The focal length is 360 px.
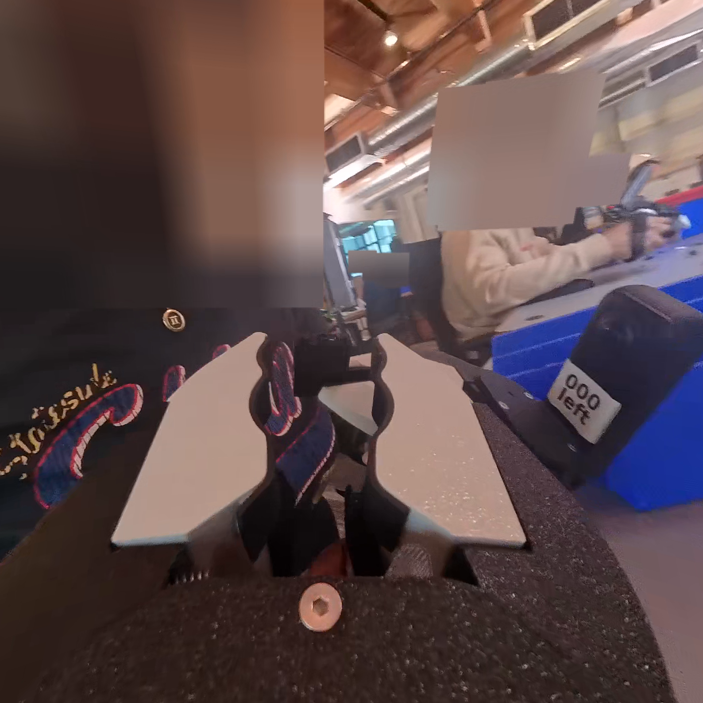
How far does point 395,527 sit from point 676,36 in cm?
724.2

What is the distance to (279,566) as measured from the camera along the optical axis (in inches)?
10.86

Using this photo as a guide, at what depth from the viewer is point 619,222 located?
36.68 inches

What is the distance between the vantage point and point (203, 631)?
45mm

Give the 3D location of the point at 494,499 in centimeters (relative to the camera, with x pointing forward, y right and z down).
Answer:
(7.1, 2.7, 2.9)

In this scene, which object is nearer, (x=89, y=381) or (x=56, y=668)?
(x=56, y=668)

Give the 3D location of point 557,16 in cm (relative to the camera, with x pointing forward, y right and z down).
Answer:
(360.6, 191.5, -314.9)

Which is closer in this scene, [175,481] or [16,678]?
[16,678]

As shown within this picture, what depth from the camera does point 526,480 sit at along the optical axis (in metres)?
0.08

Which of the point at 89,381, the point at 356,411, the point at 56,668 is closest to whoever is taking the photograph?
the point at 56,668

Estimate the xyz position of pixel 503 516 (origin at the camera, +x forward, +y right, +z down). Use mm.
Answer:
(68, 28, 31)

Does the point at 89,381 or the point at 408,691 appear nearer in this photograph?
the point at 408,691

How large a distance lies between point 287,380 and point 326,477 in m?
0.10

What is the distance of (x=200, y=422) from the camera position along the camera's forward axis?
83 mm

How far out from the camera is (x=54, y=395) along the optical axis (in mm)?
195

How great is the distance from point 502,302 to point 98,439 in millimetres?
965

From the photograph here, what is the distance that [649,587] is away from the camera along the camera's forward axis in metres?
0.21

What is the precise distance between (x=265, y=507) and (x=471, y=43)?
5.74 metres

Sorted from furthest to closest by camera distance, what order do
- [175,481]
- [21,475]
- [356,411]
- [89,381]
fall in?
1. [89,381]
2. [21,475]
3. [356,411]
4. [175,481]

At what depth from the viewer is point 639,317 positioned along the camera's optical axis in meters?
0.18

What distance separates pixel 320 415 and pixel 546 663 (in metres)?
0.30

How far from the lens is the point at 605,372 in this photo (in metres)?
0.19

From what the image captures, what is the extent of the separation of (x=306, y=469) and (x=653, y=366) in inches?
9.26
